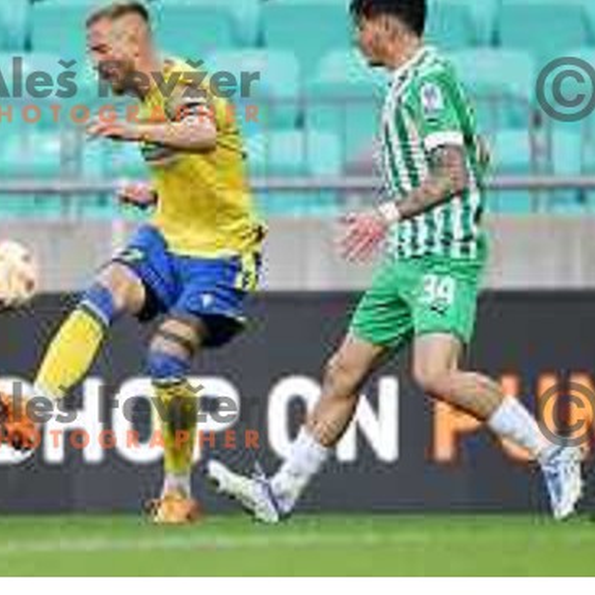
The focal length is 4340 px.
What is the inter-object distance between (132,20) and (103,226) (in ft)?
2.15

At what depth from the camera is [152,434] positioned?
494 inches

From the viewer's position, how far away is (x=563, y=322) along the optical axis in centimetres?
1272

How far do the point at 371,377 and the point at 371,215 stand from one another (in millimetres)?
1817

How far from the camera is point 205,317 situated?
12.2m

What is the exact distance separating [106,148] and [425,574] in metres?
2.62

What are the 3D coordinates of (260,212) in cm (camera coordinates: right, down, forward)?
(-11, -26, 1309)

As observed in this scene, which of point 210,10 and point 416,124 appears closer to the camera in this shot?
point 416,124

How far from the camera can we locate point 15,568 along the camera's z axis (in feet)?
36.4

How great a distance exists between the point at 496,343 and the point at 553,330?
0.62 ft

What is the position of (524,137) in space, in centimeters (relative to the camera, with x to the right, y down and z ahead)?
(70, -50, 1346)

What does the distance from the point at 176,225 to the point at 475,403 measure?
3.57 ft

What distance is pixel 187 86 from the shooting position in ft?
40.2

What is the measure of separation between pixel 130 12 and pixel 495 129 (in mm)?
1372

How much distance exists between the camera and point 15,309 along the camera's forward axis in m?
12.6

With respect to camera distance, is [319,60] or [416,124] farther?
[319,60]

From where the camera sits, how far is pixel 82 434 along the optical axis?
12583 mm

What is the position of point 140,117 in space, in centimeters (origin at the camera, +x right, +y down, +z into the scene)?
(-44, -50, 1216)

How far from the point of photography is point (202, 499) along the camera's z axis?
1252 centimetres

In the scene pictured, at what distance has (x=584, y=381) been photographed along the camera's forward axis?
12.7m
